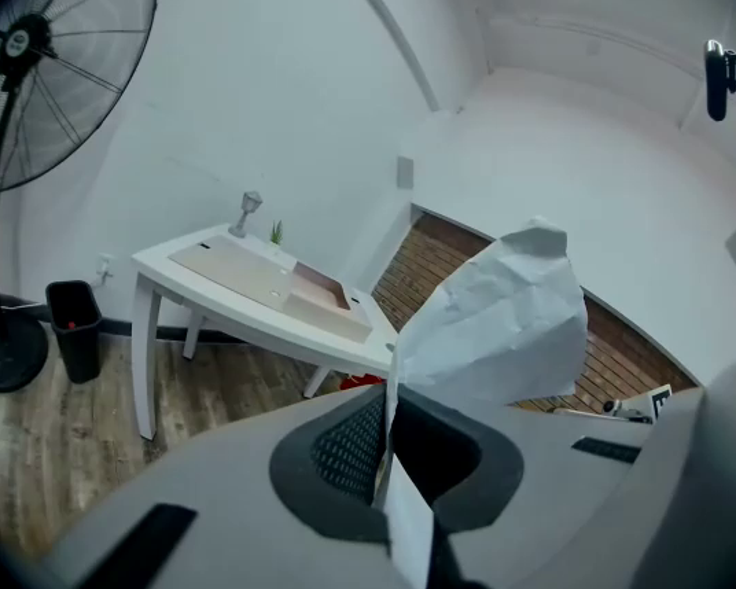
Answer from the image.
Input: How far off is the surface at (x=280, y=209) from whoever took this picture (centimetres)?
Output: ~95.7 centimetres
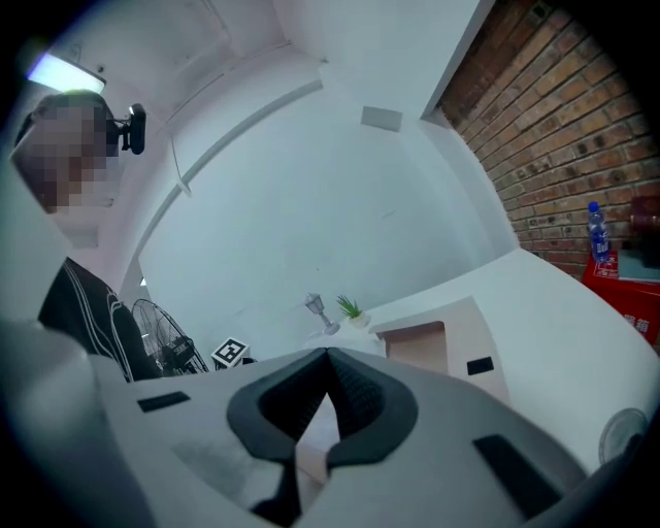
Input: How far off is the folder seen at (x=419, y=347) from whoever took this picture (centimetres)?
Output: ~27.6 centimetres
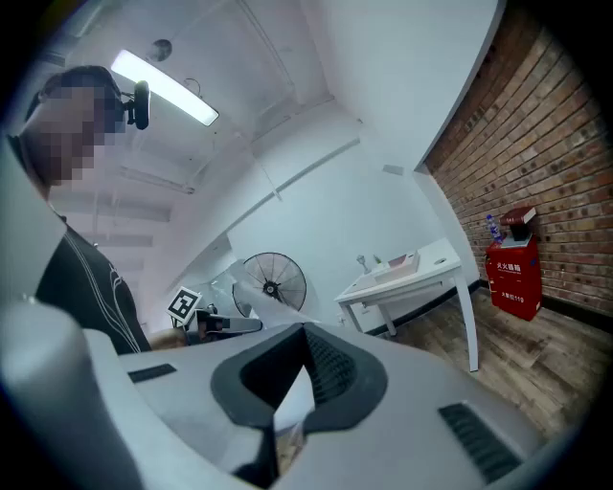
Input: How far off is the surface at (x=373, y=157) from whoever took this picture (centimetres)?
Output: ~140.9 centimetres
